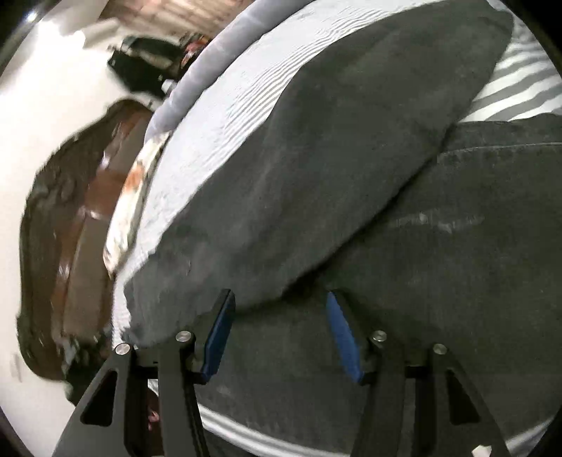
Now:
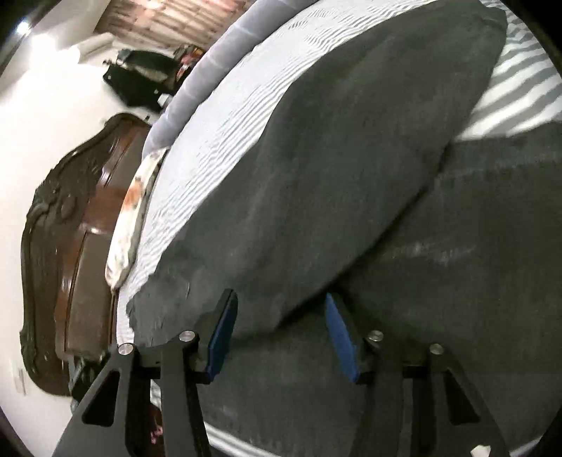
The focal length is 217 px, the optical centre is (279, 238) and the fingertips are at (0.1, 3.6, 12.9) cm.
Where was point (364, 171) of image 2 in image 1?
[369, 148]
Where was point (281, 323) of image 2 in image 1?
[286, 292]
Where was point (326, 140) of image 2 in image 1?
[333, 123]
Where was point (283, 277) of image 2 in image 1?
[288, 248]
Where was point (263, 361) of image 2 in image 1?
[264, 337]
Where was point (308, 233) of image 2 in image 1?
[312, 206]
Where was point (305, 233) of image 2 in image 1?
[309, 206]
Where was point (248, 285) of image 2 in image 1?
[252, 259]
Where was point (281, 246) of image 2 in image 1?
[285, 220]
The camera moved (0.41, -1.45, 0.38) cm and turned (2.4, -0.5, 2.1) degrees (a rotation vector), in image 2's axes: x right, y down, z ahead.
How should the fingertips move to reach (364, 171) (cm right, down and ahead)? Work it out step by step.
Match in image 1: (369, 148)
Lens distortion: too large to triangulate
Estimated depth ≈ 10.6 cm
Right of the camera ≈ 4.5 cm
Down from the camera ≈ -3.6 cm
From the fingertips = (right, down, depth) − fingertips = (4.5, -3.6, 10.6) − (0.1, 3.6, 12.9) = (4.4, -7.2, -2.3) cm
Would closing now pinch that exact spot? no
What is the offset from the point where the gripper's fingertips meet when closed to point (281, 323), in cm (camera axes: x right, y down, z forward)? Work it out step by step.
Match in image 1: (286, 292)
Lens distortion: too large to triangulate
Estimated depth ≈ 12.5 cm
Right of the camera ≈ 0.1 cm
Down from the camera ≈ 5.2 cm
From the fingertips = (right, down, depth) − fingertips = (0.1, 5.2, 12.5) − (0.1, 3.6, 12.9) = (0.0, 1.6, -0.4) cm
Would closing now pinch that exact spot? maybe
